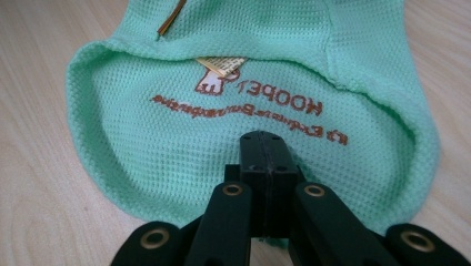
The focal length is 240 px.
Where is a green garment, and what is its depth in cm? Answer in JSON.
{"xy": [167, 150], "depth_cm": 9.4}
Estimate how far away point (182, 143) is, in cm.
9.4
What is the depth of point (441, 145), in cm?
11.0
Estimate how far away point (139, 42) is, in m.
0.13
